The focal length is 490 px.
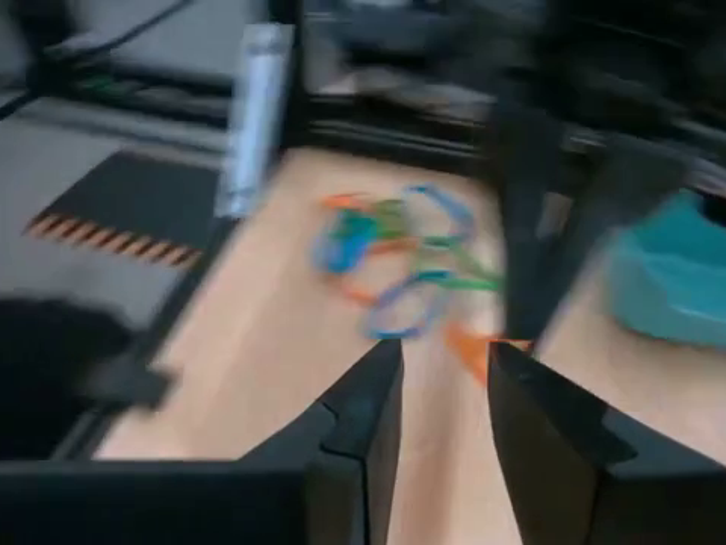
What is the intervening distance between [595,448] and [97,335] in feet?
1.039

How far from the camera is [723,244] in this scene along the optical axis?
1.157 feet

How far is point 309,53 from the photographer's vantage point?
0.421 meters

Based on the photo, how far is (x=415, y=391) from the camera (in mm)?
291

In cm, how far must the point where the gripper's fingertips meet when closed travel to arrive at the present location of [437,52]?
10.5

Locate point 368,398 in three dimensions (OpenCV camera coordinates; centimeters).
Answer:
(0.1, 1.9, 7.4)

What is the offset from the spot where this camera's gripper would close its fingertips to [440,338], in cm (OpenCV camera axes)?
(3.2, 2.4, 21.1)

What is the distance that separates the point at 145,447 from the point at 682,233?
0.389m

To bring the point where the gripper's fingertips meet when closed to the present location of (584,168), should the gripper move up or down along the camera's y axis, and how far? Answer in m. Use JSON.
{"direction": "up", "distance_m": 0.052}

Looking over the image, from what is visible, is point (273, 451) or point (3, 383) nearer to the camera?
point (273, 451)

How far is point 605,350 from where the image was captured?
31.4cm

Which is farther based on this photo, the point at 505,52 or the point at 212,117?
the point at 212,117

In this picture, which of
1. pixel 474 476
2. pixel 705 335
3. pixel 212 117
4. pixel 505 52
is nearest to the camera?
pixel 505 52

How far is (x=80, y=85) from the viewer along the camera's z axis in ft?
1.621

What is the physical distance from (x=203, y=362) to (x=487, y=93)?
22.6 cm

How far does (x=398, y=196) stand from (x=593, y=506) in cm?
37.3

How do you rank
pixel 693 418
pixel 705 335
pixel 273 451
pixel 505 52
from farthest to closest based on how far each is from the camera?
pixel 705 335
pixel 693 418
pixel 505 52
pixel 273 451

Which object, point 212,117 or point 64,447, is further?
point 212,117

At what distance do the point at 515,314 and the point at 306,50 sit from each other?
0.341 meters

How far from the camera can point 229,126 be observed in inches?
18.56

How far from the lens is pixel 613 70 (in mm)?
150

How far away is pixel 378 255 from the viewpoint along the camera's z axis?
14.49 inches

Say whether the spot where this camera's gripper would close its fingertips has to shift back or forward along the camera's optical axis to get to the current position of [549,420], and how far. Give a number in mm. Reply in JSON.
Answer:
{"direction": "back", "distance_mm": 37}

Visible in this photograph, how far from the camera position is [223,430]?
27.2cm

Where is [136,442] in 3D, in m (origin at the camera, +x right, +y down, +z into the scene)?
(-0.118, 0.089, 0.267)

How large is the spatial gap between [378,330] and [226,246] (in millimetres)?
135

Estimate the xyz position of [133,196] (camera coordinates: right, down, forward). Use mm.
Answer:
(-761, -255, 1704)
